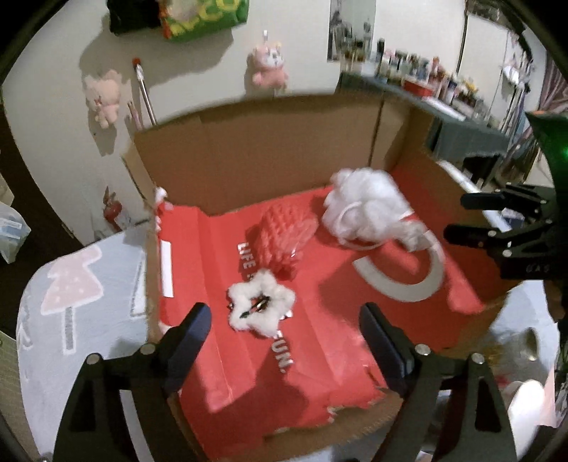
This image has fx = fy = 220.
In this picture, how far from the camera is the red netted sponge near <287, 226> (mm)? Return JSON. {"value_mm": 191}
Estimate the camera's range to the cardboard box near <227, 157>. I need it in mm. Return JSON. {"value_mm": 213}
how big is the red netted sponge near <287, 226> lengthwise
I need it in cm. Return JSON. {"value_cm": 6.4}
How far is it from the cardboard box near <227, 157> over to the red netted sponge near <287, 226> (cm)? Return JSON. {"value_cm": 10.1}
